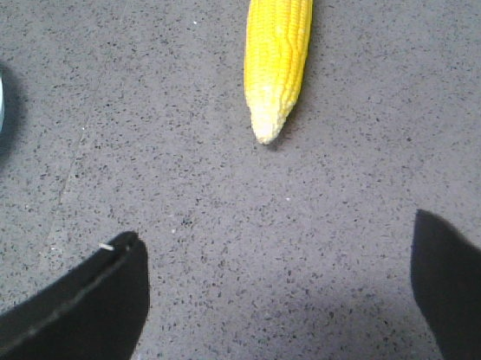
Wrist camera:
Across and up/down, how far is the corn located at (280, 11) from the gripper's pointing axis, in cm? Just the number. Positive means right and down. [-0.1, -5.0]
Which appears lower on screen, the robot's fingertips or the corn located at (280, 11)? the robot's fingertips
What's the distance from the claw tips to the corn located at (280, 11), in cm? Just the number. 24.3
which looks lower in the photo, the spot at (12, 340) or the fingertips the spot at (12, 340)
